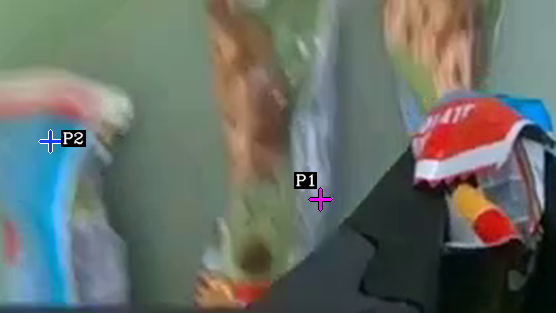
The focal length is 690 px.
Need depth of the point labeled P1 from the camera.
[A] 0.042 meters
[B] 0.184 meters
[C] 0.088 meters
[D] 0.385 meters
B
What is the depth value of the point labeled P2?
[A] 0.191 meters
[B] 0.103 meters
A
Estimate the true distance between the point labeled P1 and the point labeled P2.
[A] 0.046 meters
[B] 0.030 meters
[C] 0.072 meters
C
